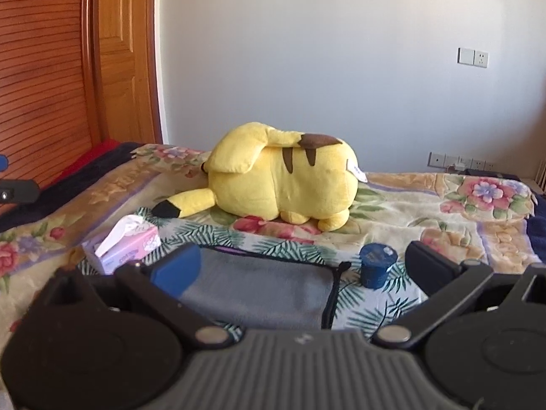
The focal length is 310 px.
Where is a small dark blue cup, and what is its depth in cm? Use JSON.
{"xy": [378, 265], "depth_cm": 48.9}
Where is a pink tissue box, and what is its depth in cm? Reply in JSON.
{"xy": [122, 248], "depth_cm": 50.0}
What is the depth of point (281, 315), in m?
0.44
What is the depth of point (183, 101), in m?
1.87
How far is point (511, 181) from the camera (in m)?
0.84
